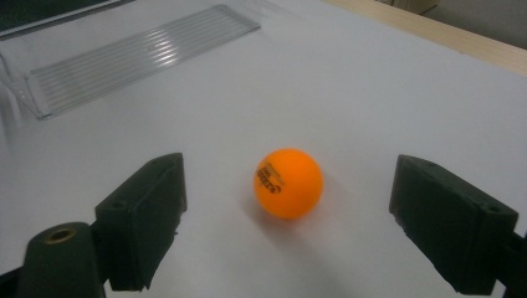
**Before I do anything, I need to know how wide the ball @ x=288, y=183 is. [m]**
0.038 m

